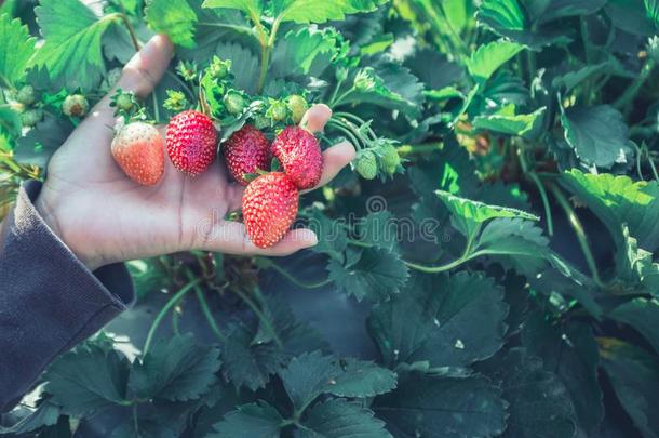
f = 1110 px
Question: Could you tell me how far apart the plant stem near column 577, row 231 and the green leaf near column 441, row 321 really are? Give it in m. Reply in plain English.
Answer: The green leaf near column 441, row 321 lies at a distance from the plant stem near column 577, row 231 of about 0.117 metres.

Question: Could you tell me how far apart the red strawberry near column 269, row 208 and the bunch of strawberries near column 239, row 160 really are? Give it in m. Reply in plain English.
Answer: The bunch of strawberries near column 239, row 160 lies at a distance from the red strawberry near column 269, row 208 of about 0.042 metres.

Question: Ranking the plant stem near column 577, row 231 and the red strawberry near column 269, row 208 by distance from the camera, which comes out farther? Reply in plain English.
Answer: Between the plant stem near column 577, row 231 and the red strawberry near column 269, row 208, the one lying at greater depth is the plant stem.

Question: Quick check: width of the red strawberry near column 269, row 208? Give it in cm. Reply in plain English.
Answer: The breadth of the red strawberry near column 269, row 208 is about 2.9 centimetres.

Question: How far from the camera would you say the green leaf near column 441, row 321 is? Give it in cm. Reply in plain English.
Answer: Seen from the camera, the green leaf near column 441, row 321 lies at a depth of 64.5 centimetres.

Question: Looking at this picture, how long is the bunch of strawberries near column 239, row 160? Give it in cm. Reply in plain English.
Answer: The span of the bunch of strawberries near column 239, row 160 along its longest direction is 11.1 centimetres.

